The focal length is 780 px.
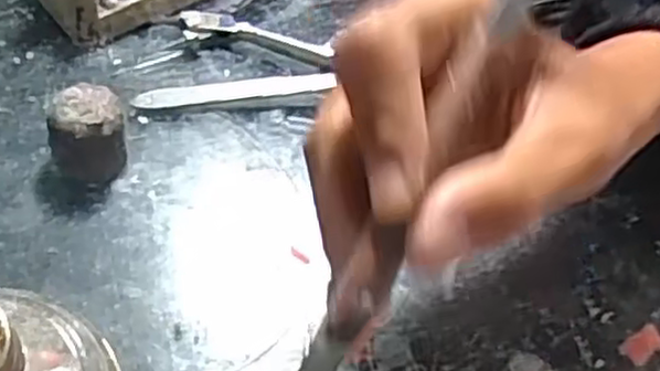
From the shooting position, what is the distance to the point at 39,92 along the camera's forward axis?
13.08 inches

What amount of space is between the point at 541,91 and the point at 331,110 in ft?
0.176

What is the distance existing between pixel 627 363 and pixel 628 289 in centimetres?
3.2

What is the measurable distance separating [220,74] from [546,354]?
0.177 m

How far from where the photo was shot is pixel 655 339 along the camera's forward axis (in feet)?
0.924

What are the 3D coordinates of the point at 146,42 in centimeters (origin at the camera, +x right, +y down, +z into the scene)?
(-8.6, -6.7, 36.0)

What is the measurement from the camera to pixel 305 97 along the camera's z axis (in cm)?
34.2

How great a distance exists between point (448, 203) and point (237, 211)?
134 millimetres

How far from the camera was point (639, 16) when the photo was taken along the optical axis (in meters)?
0.291

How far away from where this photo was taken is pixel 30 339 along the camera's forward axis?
201 millimetres

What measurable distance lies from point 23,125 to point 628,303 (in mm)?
241

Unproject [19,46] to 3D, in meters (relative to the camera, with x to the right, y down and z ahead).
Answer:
(-0.145, -0.066, 0.348)

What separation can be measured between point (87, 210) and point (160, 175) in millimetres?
34

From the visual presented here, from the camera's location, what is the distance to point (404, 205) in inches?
7.16

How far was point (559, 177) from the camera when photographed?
20.1 centimetres

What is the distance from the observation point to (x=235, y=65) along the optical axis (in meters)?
0.359

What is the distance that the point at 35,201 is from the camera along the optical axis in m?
0.293

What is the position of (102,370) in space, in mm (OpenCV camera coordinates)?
(-63, 51, 209)
